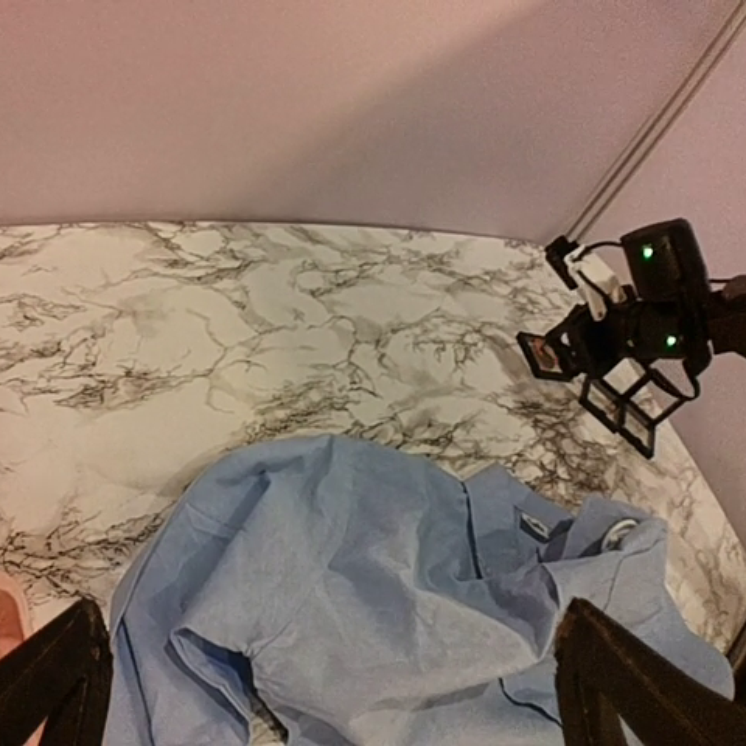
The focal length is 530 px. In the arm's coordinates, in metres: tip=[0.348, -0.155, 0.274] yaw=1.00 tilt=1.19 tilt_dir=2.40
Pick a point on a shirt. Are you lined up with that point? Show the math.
Shirt: at (387, 597)
Where the gripper would land if lowered straight down: (174, 704)
Offset right in the image ≈ 0.126 m
Offset up in the image ≈ 0.078 m
Image right, in the arm's axes = (cos(yaw), sin(yaw)) = (cos(1.00), sin(1.00)) = (0.540, 0.841)
Image up, in the arm's axes = (-sin(yaw), cos(yaw)) = (-0.841, 0.540)
Move = offset right * image right + offset up * image up = 0.126 * (0.540, 0.841) + 0.078 * (-0.841, 0.540) = (0.002, 0.148) m
Goal = tip + move = (0.348, -0.155) + (0.002, 0.148) = (0.350, -0.007) m
Distance to move = sqrt(0.002^2 + 0.148^2) = 0.148 m
Lined up (within 0.02 m)? 0.148 >= 0.02, so no
